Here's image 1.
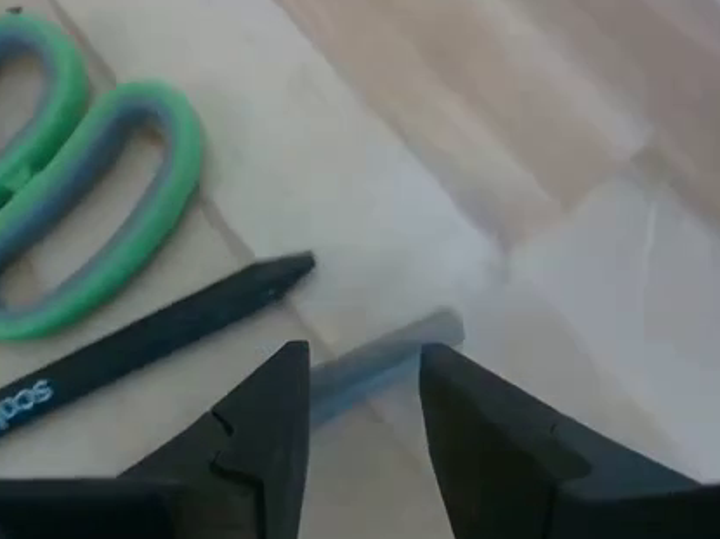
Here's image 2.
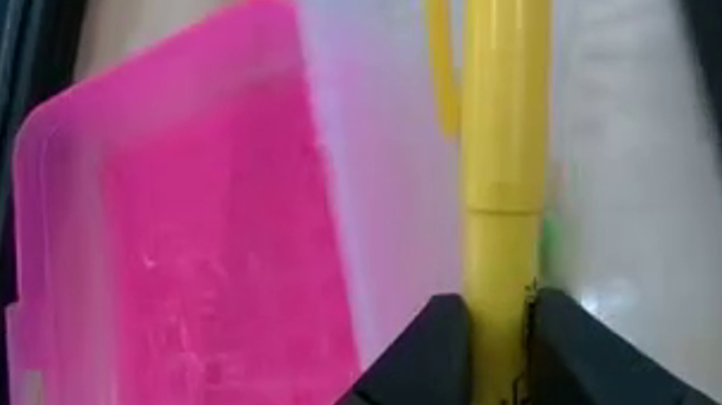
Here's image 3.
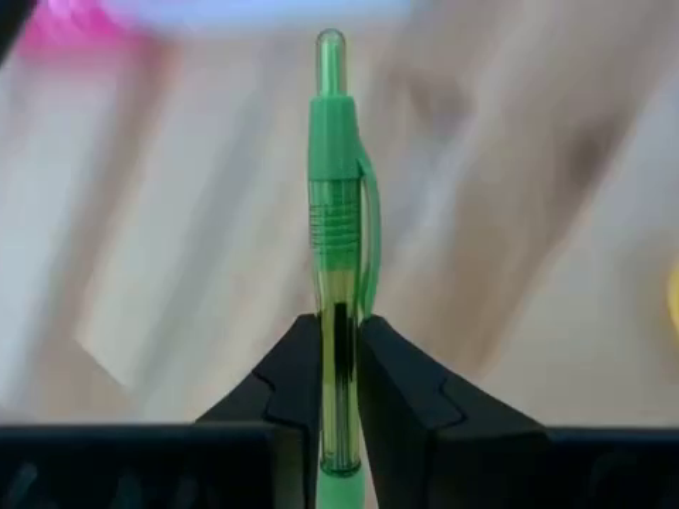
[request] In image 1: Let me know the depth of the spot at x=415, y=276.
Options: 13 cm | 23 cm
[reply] 13 cm
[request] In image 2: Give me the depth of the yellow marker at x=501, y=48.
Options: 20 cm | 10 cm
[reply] 10 cm
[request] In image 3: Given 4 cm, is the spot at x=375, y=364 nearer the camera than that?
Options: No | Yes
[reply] No
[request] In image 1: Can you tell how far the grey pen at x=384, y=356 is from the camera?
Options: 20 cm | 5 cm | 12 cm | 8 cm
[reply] 12 cm
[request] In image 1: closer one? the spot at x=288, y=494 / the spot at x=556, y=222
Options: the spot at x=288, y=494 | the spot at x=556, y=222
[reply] the spot at x=288, y=494
